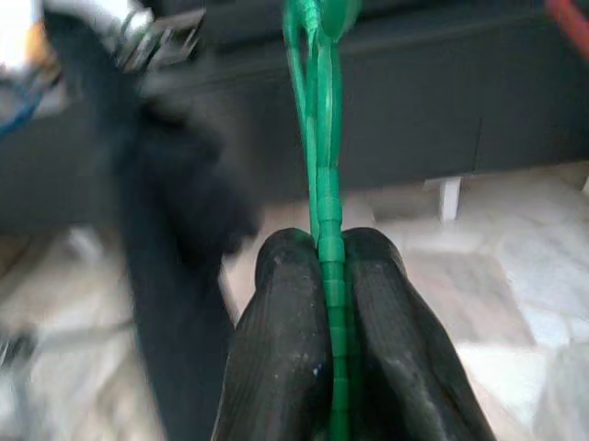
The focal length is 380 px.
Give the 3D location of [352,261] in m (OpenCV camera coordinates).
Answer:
(0.011, 0.008, 0.076)

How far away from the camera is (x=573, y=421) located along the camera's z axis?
721mm

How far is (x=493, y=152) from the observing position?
856 millimetres

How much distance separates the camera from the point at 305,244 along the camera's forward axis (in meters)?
0.079

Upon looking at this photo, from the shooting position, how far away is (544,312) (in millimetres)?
869

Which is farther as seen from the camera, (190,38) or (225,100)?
(190,38)

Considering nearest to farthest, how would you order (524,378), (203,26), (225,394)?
(225,394)
(524,378)
(203,26)

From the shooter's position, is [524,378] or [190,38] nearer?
[524,378]

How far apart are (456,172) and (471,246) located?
0.266m

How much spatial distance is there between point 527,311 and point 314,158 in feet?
3.194

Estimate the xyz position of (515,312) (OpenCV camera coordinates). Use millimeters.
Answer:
(511, 219, 881)

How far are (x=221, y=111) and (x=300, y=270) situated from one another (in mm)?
808

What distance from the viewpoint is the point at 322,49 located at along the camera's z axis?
9.7 cm

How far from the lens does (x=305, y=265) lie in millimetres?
71

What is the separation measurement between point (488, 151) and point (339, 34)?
0.875 m

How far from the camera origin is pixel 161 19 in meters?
0.939

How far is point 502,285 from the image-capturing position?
3.081 feet

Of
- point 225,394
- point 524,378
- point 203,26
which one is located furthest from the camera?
point 203,26

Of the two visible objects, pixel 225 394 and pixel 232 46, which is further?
pixel 232 46

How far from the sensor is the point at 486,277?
963mm

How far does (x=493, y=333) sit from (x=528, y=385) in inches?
4.77

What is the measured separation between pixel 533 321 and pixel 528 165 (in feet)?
1.177

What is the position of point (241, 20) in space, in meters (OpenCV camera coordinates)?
(-0.127, -0.443, 0.831)
